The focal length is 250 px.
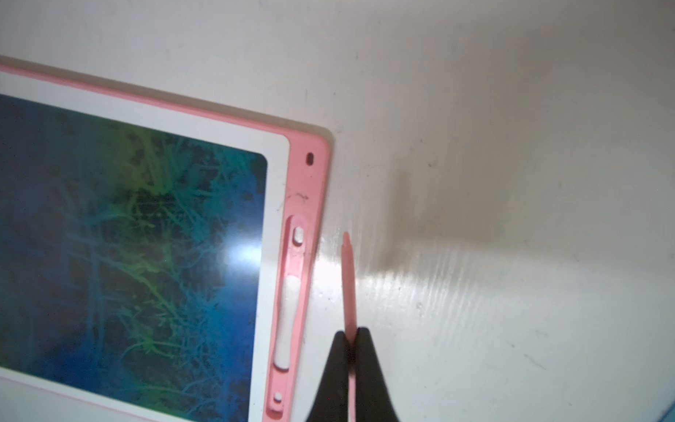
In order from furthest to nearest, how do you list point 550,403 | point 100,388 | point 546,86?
point 100,388 → point 550,403 → point 546,86

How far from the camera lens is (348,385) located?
7.1 centimetres

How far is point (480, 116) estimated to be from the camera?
9.0cm

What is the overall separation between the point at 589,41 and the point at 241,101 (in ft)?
0.415

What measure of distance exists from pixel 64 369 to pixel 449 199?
0.241m

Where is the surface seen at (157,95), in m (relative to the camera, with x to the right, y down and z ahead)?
(-0.075, -0.045, 0.103)

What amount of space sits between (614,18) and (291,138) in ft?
0.385

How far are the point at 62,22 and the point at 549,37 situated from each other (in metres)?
0.183

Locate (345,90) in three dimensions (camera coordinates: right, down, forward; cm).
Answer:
(0.3, -4.3, 9.4)

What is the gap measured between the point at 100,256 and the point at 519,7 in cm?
20.7

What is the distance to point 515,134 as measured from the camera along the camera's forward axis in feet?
0.297

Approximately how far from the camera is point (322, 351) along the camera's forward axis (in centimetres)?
13.2

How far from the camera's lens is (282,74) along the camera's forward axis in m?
0.095

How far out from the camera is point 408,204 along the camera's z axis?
10.3 centimetres

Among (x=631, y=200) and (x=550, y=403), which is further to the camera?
(x=550, y=403)

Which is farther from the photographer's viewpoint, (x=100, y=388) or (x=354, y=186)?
(x=100, y=388)

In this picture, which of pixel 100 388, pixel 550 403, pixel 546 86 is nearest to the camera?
pixel 546 86

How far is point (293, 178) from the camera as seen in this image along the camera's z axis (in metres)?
0.105

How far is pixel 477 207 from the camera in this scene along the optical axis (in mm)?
100

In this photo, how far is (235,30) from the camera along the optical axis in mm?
92

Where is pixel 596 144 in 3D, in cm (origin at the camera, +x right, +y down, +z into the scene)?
(9.7, -2.3, 8.8)

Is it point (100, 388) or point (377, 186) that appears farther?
point (100, 388)

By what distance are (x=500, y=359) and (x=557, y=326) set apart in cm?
2.9
